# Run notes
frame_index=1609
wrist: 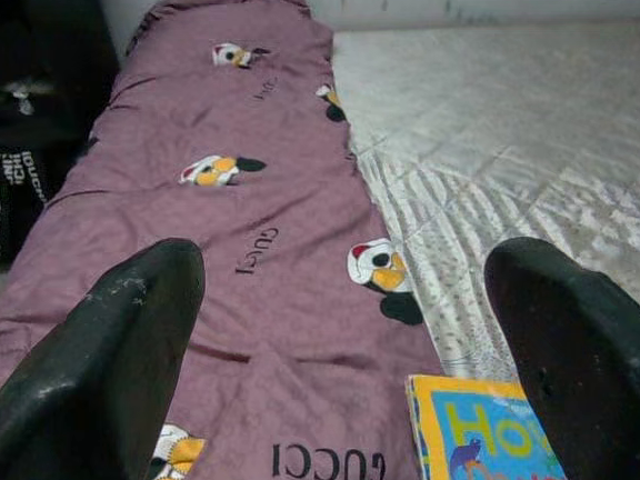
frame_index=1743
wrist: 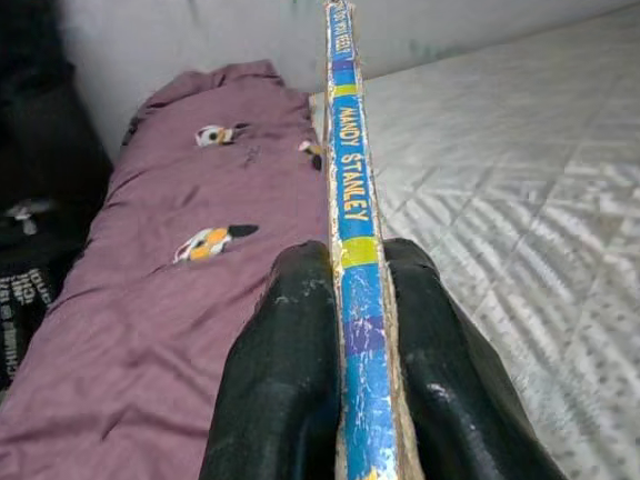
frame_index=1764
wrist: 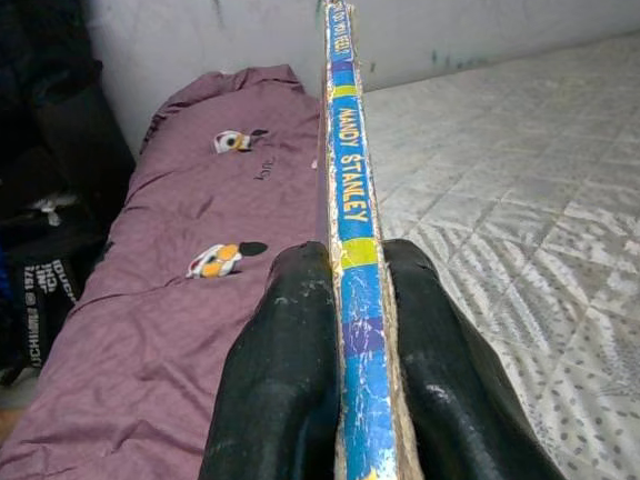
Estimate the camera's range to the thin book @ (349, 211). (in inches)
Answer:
3.6 inches.
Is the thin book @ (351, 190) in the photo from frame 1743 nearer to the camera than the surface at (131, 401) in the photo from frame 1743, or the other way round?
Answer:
The thin book @ (351, 190) in the photo from frame 1743.
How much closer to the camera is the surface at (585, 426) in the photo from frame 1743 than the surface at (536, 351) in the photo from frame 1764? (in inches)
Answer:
5.8 inches.
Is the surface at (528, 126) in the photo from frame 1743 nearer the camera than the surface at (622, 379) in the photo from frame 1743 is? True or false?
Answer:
False.
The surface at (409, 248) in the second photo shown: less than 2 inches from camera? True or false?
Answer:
False.
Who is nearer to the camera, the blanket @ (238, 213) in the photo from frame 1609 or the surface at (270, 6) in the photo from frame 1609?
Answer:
The blanket @ (238, 213) in the photo from frame 1609.
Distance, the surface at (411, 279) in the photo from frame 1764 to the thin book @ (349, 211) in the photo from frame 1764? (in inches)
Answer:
0.8 inches.
